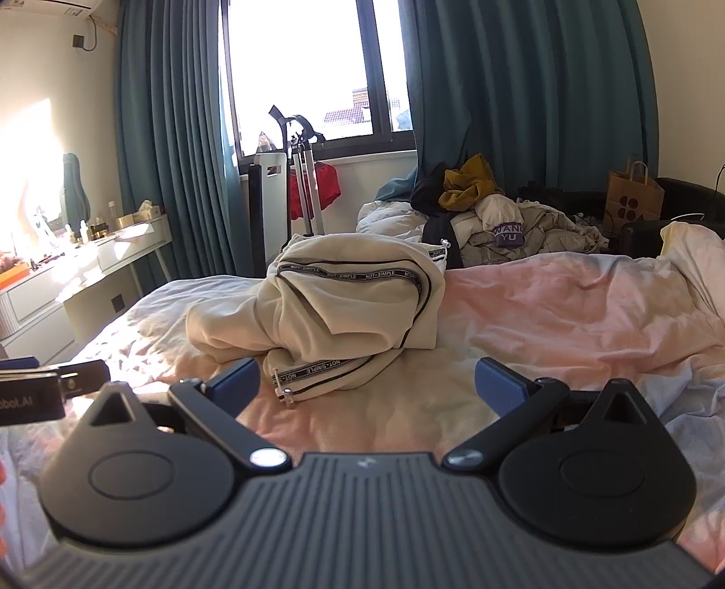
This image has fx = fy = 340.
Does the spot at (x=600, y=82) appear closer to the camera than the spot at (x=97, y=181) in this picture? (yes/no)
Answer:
Yes
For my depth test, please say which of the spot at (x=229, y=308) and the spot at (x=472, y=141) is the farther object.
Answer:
The spot at (x=472, y=141)
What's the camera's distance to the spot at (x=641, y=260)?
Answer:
About 1.7ft
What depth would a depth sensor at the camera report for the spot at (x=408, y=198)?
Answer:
About 4.5ft
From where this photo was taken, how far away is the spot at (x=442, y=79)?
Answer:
About 4.2ft
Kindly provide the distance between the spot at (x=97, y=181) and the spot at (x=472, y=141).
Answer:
About 6.6ft
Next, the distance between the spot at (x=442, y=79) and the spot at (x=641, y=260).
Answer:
About 3.8ft
